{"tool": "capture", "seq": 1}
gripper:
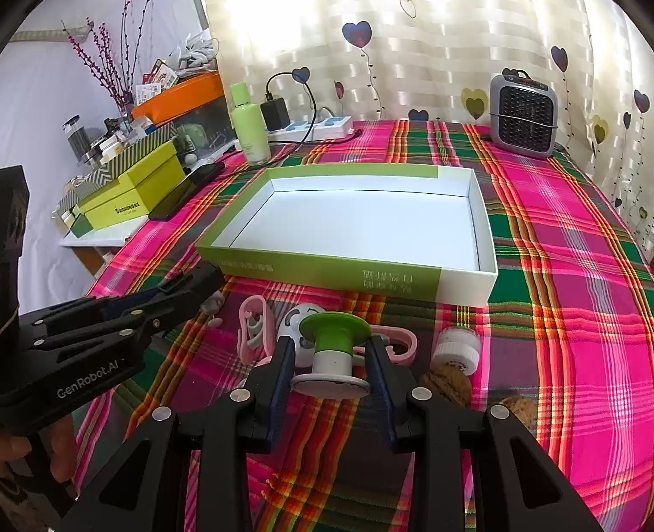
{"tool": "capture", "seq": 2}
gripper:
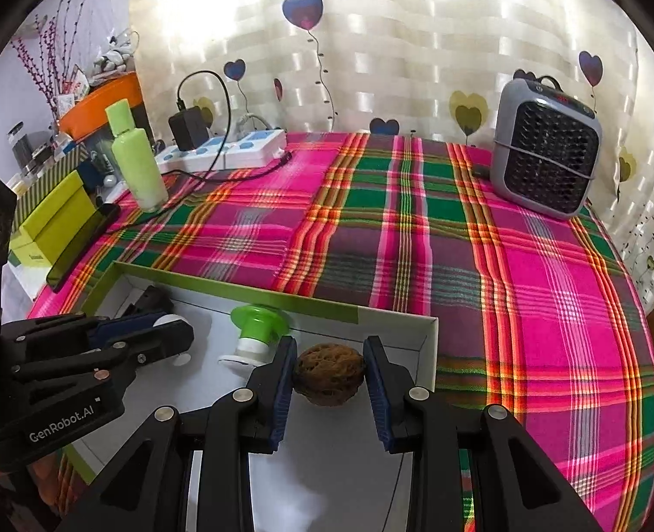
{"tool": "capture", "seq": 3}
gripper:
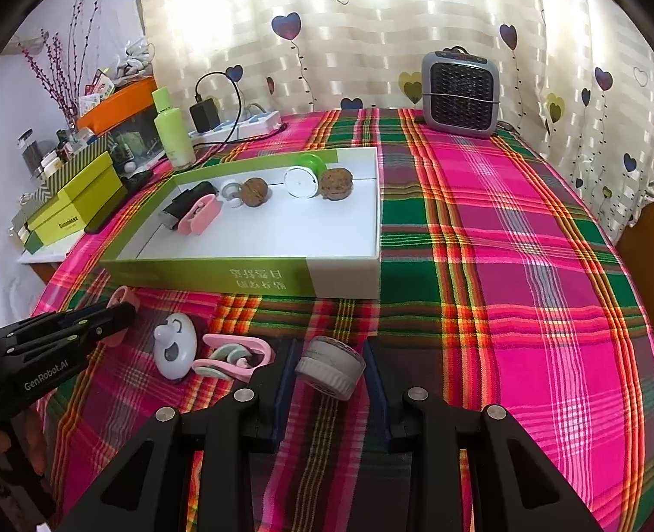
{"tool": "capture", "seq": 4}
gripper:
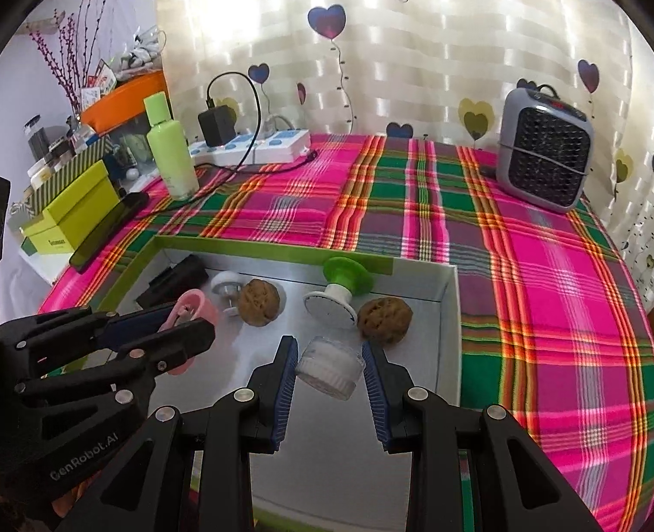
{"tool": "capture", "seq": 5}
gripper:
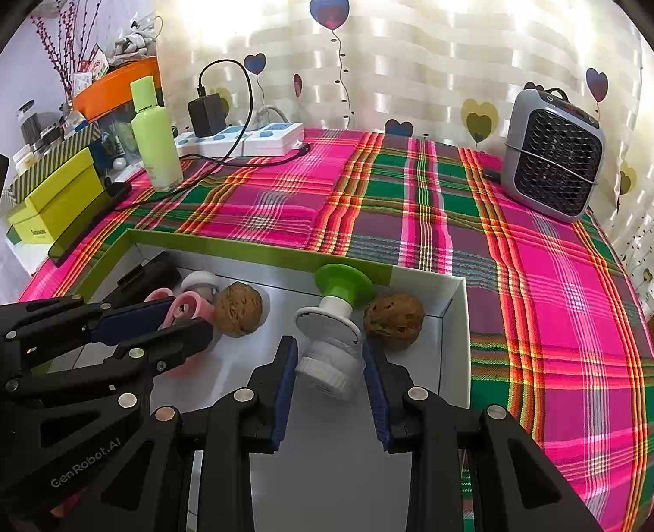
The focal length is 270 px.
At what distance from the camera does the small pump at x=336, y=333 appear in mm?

114 mm.

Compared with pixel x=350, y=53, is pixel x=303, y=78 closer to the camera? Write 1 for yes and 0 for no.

0

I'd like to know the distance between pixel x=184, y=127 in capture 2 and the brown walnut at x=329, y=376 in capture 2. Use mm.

392 mm.

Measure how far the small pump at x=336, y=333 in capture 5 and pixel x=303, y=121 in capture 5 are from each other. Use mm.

416 mm.

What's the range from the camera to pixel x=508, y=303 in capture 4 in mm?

156 mm.

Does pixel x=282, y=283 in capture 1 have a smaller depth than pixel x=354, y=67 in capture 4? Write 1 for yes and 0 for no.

1

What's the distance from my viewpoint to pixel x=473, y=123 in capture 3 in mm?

302 mm.

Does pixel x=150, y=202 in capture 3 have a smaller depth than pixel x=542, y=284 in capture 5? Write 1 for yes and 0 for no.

0

